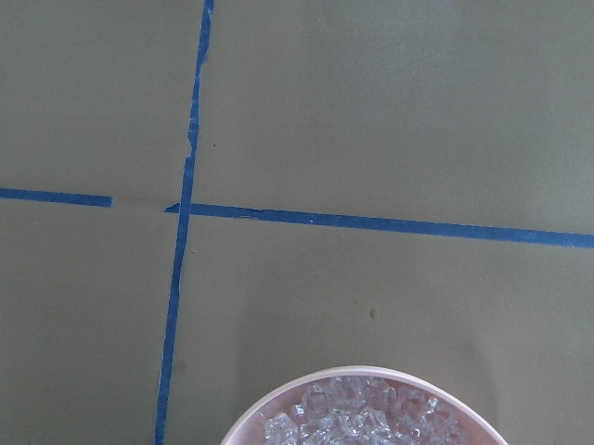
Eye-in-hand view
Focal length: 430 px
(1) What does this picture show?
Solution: A flat grey-brown surface marked with strips of blue tape, with part of a round pink-rimmed container holding clear, chunky pieces at the bottom edge.
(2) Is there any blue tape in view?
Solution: Yes, there is.
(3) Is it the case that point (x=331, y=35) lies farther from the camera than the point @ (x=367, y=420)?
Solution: Yep.
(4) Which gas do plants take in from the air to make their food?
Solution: Carbon dioxide
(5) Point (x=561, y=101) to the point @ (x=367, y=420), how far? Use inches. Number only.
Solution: 11.0
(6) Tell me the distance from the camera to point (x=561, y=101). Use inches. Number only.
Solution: 13.0
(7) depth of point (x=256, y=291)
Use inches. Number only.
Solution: 14.3
